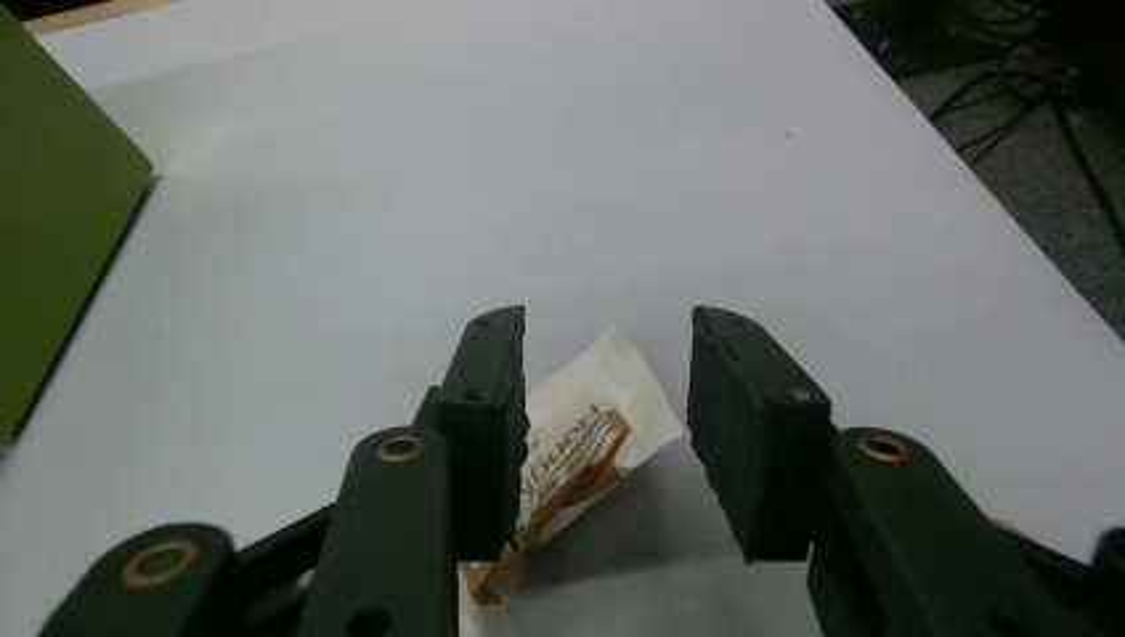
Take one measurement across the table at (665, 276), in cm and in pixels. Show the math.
Actual size ≈ 28.4 cm
Edge pixels: (86, 320), (1036, 248)
Size in pixels = √((1036 - 86)² + (320 - 248)²) = 953 px
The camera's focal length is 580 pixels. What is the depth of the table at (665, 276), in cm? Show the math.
Depth = focal length · actual size / size in pixels = 580 · 28.4 / 953 = 17.3 cm
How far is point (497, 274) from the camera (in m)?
0.171
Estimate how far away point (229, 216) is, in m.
0.213
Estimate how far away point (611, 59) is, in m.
0.224
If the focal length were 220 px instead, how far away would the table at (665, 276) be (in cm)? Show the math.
Depth = focal length · actual size / size in pixels = 220 · 28.4 / 953 = 6.6 cm
